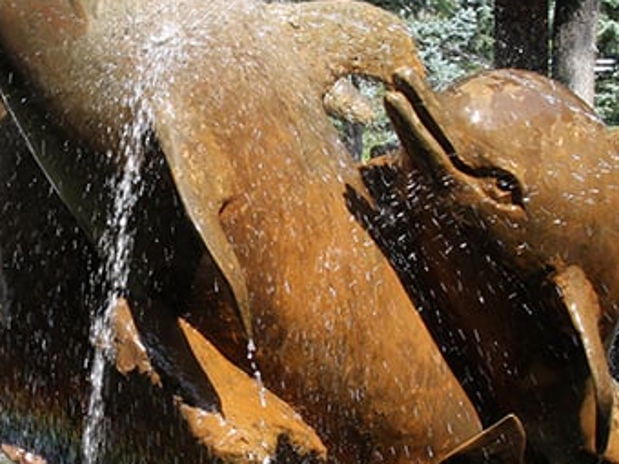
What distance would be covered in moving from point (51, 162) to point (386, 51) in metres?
0.84

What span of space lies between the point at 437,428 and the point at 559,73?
50.5 ft

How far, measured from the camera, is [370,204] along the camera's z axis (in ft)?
14.8

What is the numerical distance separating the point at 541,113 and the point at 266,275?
75 cm

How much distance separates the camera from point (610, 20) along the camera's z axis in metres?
24.8

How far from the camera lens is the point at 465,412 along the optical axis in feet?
15.4

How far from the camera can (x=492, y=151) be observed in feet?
14.0

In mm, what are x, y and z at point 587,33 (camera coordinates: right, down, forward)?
(2890, -2069, 19088)

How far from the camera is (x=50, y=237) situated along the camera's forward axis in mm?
4629

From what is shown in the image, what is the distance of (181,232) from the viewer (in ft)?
13.8

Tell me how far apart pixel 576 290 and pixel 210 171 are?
928mm

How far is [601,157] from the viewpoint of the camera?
4.32 metres

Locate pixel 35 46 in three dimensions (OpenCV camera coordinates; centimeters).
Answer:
(-61, -42, 407)

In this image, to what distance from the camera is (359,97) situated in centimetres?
461

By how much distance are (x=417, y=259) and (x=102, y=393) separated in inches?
33.4

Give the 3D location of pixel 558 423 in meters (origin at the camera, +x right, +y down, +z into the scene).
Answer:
(0.62, 0.48, 4.60)

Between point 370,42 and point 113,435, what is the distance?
116 centimetres

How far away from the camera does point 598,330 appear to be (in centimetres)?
439
